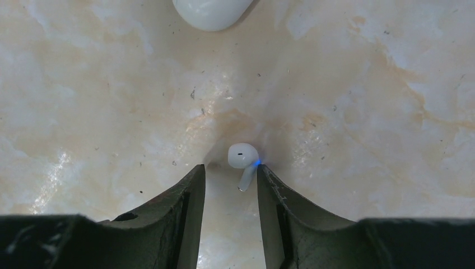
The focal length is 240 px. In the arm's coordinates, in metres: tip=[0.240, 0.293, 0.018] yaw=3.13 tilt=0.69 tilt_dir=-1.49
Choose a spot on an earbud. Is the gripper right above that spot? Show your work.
Earbud: pixel (243, 157)
Where the gripper would land: (231, 167)
Gap right in the picture ≈ 0.007 m
Gap up in the picture ≈ 0.008 m
Picture right, in the arm's axes = (cos(yaw), sin(yaw)) = (cos(3.13), sin(3.13)) = (-1.000, 0.012)
Picture up, in the arm's axes = (-sin(yaw), cos(yaw)) = (-0.012, -1.000)
Move = gap right × picture right + gap up × picture up = 0.007 × (-1.000, 0.012) + 0.008 × (-0.012, -1.000) = (-0.007, -0.008) m
Goal = tip + move = (0.240, 0.293) + (-0.007, -0.008) = (0.233, 0.285) m
Distance to move = √((-0.007)² + (-0.008)²) = 0.011 m
Lined up (within 0.02 m)? 0.011 < 0.02, so yes
